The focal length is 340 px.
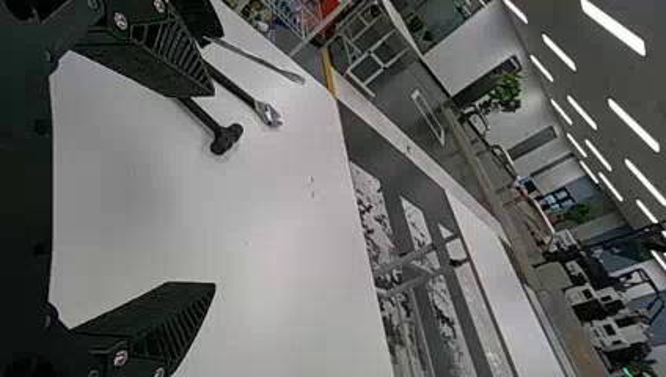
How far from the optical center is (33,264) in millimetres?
85

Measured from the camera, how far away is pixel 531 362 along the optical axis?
112.5 cm

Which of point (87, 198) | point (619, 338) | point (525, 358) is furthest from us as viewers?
point (619, 338)

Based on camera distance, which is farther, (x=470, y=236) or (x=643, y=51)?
(x=643, y=51)

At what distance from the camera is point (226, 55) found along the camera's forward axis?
64.9cm

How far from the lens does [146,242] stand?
345 mm

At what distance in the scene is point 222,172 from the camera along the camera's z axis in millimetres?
481

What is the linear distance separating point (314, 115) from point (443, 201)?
359.4cm

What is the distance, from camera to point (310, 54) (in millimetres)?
3227

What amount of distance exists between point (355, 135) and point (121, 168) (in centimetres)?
275.0

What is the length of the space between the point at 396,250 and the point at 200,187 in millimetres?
2183

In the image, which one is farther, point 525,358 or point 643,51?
point 643,51

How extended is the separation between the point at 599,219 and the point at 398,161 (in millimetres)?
9185

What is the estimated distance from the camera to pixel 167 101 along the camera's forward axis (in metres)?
0.471

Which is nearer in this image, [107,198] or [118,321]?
[118,321]

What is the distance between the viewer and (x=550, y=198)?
33.078 feet

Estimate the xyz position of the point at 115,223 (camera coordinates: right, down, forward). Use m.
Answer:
(-0.218, 0.036, 0.331)

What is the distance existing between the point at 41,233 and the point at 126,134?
0.359 meters

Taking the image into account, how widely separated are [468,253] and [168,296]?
1.229 metres

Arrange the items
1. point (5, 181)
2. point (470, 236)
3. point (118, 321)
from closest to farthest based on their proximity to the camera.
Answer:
point (5, 181)
point (118, 321)
point (470, 236)

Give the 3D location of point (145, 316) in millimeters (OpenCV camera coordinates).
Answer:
(-78, 52, 136)

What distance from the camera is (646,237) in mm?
5024

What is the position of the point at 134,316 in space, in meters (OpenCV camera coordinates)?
(-0.081, 0.052, 0.135)
